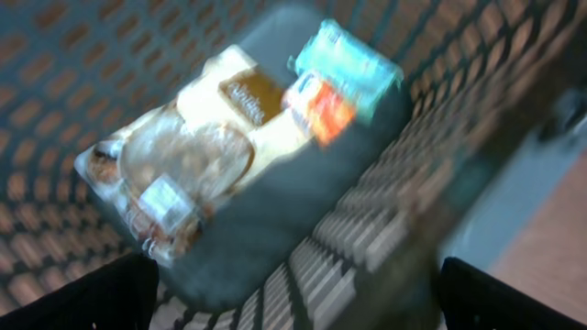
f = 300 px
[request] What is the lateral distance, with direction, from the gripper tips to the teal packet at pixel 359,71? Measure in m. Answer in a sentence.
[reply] The off-center distance of the teal packet at pixel 359,71 from the gripper centerline is 0.075 m to the right.
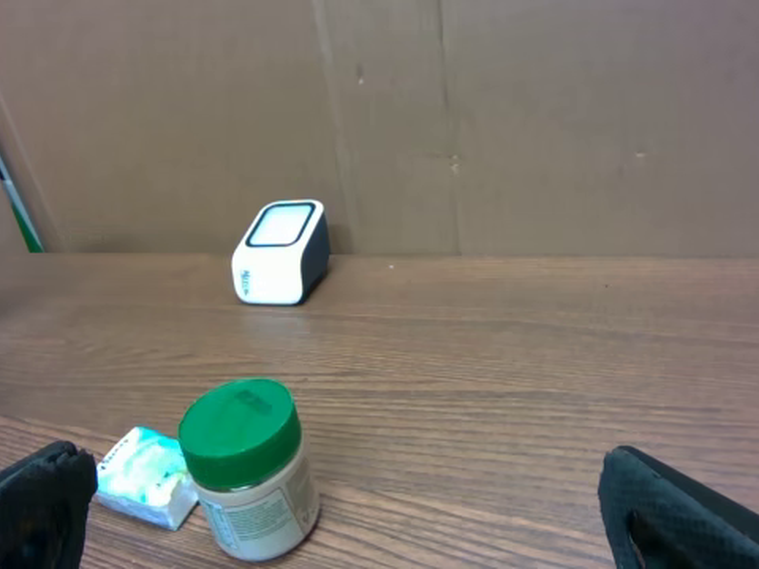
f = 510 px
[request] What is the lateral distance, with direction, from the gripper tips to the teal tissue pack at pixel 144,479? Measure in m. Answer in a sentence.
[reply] The off-center distance of the teal tissue pack at pixel 144,479 from the gripper centerline is 0.136 m to the left.
